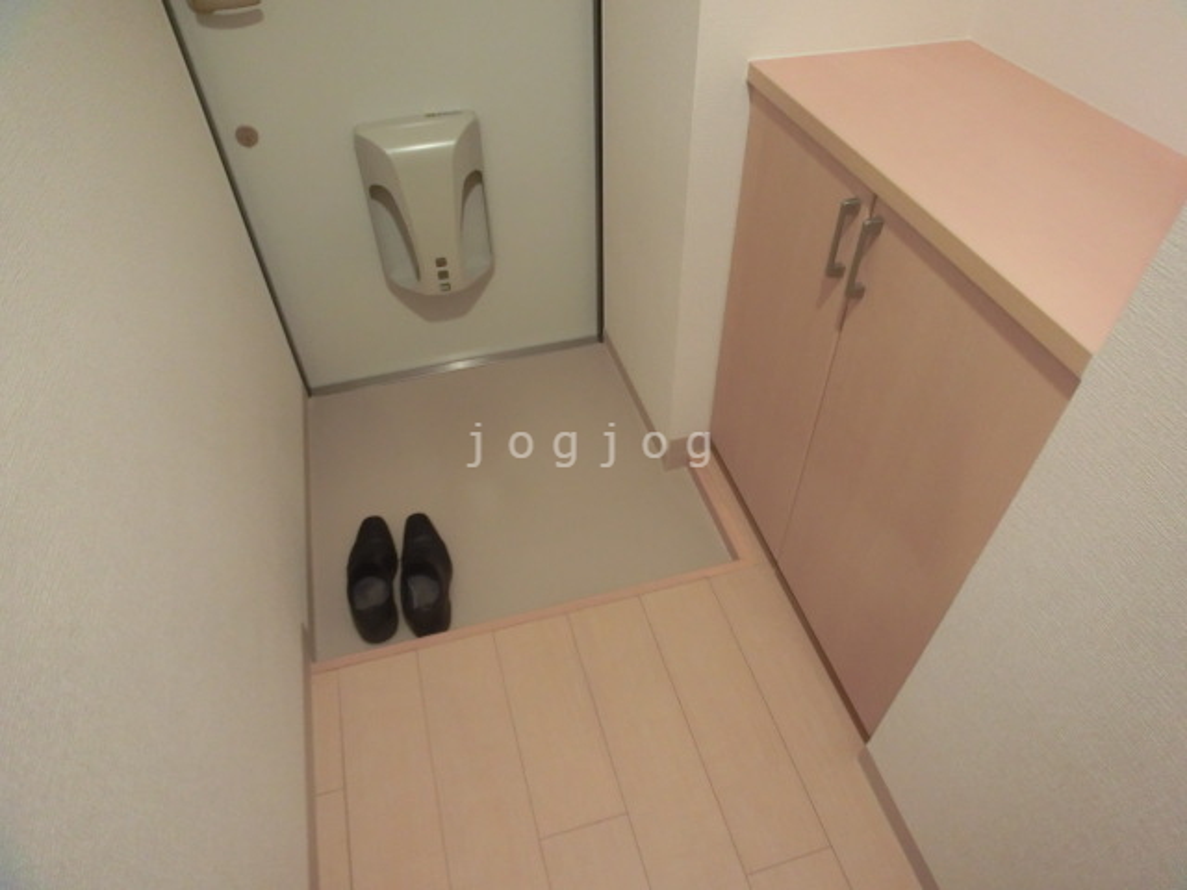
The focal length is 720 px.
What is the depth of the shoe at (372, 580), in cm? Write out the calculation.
Edge pixels: (371, 515), (372, 645)
Actual span across the view ≈ 27.0 cm
Apparent span = √((372 - 371)² + (645 - 515)²) = 130 px
Depth = focal length · actual span / apparent span = 720 · 27.0 / 130 = 149.5 cm
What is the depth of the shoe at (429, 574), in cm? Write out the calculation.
Edge pixels: (426, 514), (423, 637)
Actual span across the view ≈ 25.8 cm
Apparent span = √((426 - 423)² + (637 - 514)²) = 123 px
Depth = focal length · actual span / apparent span = 720 · 25.8 / 123 = 151.0 cm
